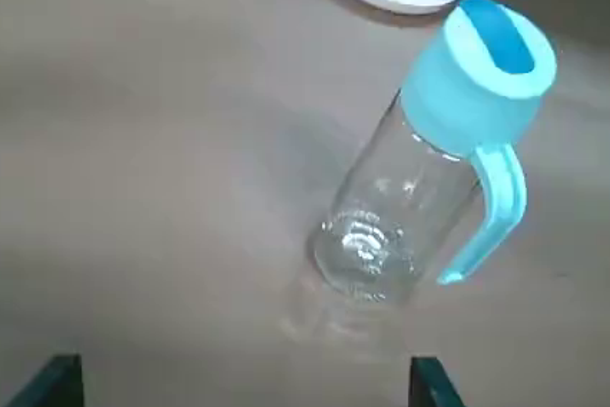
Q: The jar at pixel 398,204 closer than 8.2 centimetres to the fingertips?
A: No.
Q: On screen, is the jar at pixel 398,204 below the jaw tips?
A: No.
